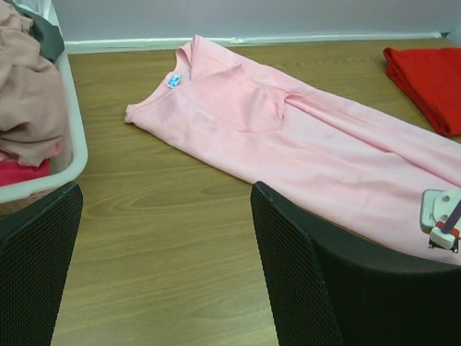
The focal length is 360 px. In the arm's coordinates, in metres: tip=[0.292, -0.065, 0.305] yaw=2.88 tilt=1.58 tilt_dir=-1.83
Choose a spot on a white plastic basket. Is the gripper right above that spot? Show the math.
White plastic basket: at (7, 199)
Going straight down, the gripper lands at: (138, 345)
Offset right in the picture ≈ -0.134 m
Offset up in the picture ≈ 0.098 m
Picture right, in the arm's axes = (cos(yaw), sin(yaw)) = (cos(2.88), sin(2.88)) = (-0.966, 0.259)
Picture up, in the arm's axes = (-sin(yaw), cos(yaw)) = (-0.259, -0.966)
Move = offset right × picture right + offset up × picture up = -0.134 × (-0.966, 0.259) + 0.098 × (-0.259, -0.966) = (0.104, -0.129) m
Target = tip + move = (0.292, -0.065) + (0.104, -0.129) = (0.396, -0.194) m
Distance to move = √(0.104² + (-0.129)²) = 0.166 m
Lined up (within 0.02 m)? 0.166 ≥ 0.02, so no
